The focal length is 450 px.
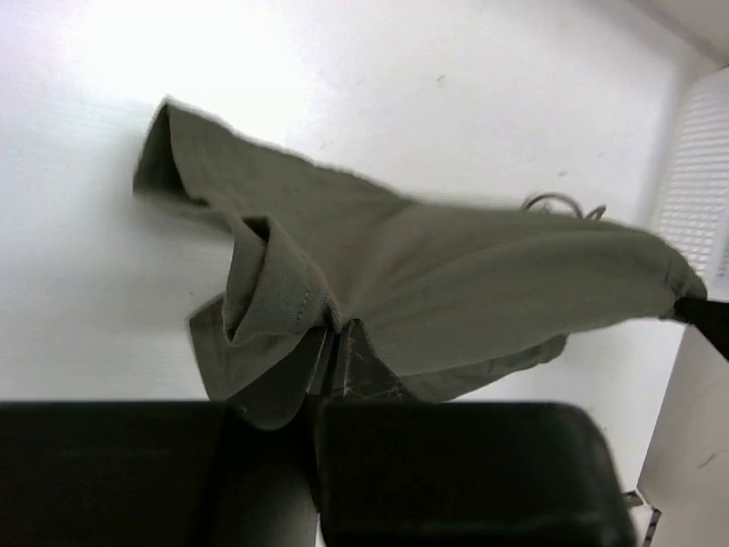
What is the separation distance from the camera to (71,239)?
1.077 feet

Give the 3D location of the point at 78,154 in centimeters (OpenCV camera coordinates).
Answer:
(-20.0, -8.9, 31.8)

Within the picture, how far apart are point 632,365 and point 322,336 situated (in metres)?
0.738

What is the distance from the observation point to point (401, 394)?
3.28 inches

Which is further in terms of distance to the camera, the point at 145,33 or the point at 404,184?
the point at 404,184

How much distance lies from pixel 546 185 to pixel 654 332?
364 mm

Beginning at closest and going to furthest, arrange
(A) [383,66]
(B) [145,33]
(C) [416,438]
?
(C) [416,438] → (B) [145,33] → (A) [383,66]

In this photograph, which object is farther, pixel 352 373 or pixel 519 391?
pixel 519 391

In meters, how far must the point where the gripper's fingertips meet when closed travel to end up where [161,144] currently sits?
0.227

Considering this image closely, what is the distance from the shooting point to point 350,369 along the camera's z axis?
0.316 feet

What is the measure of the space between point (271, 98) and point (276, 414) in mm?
347

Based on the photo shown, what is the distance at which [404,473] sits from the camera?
3.1 cm

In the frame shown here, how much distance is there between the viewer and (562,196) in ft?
1.783

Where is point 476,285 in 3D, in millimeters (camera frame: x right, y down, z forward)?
(97, 6, 360)

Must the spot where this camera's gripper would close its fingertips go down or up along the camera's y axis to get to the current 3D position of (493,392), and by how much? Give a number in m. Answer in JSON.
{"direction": "down", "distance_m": 0.128}

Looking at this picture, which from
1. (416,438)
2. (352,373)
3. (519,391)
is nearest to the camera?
(416,438)

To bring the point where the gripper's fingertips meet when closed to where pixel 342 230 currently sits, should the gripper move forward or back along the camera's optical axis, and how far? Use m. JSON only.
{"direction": "forward", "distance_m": 0.231}

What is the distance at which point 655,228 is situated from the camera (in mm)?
636

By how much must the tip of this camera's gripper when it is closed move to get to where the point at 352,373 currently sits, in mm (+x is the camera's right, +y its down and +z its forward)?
(5, 3, -55)

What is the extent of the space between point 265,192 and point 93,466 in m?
0.337

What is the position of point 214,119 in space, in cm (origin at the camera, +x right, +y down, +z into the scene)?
(-11.2, -12.6, 35.2)

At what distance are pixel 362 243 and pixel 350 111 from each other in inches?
4.83

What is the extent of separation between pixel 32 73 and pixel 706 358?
38.95 inches

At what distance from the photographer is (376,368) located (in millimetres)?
97

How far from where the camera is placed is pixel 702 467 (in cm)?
76.3

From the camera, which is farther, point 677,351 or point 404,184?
point 677,351

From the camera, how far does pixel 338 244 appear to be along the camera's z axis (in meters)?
0.370
